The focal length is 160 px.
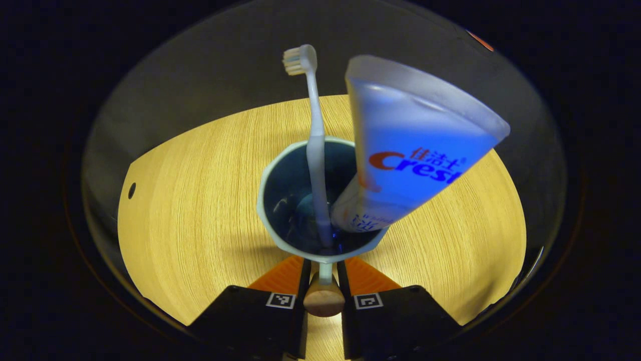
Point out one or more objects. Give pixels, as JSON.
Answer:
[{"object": "tabletop", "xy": [201, 200]}, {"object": "cup", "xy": [280, 200]}]

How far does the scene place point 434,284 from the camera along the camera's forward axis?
0.562 ft

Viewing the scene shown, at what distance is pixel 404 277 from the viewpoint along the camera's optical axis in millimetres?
187

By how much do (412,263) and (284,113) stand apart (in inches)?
17.09

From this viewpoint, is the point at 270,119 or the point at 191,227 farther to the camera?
the point at 270,119

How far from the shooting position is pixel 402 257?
202 mm

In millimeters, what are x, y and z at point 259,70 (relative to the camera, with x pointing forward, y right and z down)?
(223, -120, -255)

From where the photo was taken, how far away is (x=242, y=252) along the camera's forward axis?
0.214 meters

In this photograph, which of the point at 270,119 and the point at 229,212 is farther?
the point at 270,119

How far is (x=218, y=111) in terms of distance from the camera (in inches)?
11.49

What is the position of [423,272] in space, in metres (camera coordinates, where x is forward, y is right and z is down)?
(0.187, 0.173, 0.169)

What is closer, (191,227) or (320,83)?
(191,227)

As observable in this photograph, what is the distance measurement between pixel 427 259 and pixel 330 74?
0.448 metres

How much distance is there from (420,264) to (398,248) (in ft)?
0.197

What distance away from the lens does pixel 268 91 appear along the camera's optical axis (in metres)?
0.285

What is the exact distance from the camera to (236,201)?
0.835 feet

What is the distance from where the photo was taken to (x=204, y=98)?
0.779ft

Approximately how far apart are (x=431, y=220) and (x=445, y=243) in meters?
0.063
